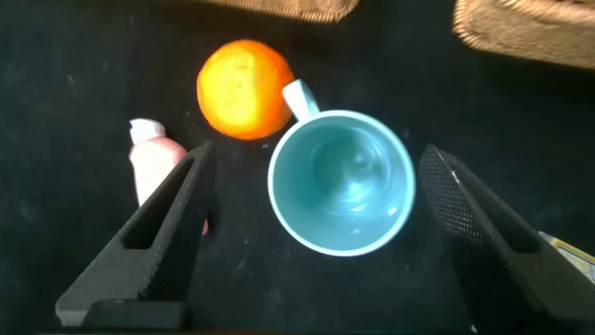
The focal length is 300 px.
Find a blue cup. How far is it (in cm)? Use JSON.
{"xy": [343, 181], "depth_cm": 24.4}
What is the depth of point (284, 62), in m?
0.210
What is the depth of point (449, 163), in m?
0.111
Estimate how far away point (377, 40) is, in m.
0.241
